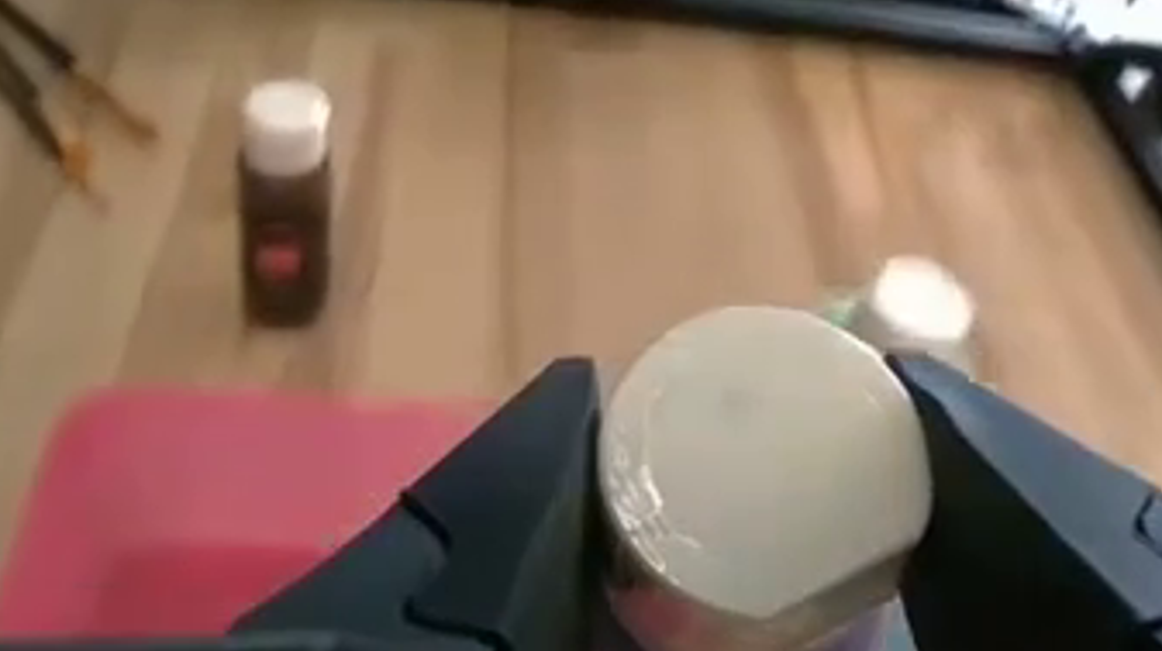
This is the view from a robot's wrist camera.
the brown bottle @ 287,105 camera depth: 38.2cm
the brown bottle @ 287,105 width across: 3.0cm
